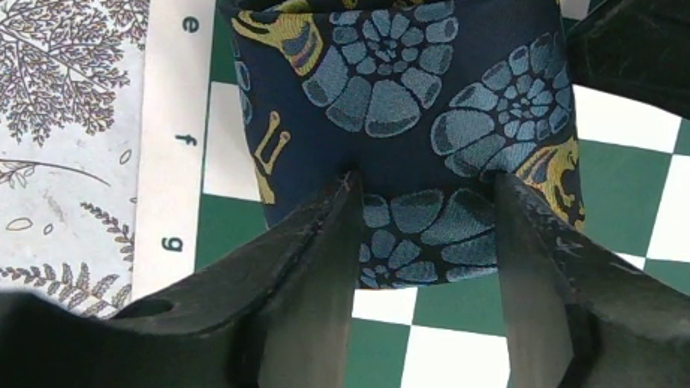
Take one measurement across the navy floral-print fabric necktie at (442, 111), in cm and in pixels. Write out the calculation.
Actual size: about 7.5 cm
Opposite edges: (251, 146), (571, 89)
Apparent size = sqrt((571 - 251)^2 + (146 - 89)^2) = 325 px
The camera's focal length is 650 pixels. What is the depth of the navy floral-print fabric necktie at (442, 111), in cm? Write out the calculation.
Distance = focal length * actual size / apparent size = 650 * 7.5 / 325 = 15.0 cm
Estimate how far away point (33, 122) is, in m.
0.200
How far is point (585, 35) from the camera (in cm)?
17.2
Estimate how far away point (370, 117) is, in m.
0.140
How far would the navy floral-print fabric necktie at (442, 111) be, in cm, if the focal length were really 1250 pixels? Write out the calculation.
Distance = focal length * actual size / apparent size = 1250 * 7.5 / 325 = 28.8 cm
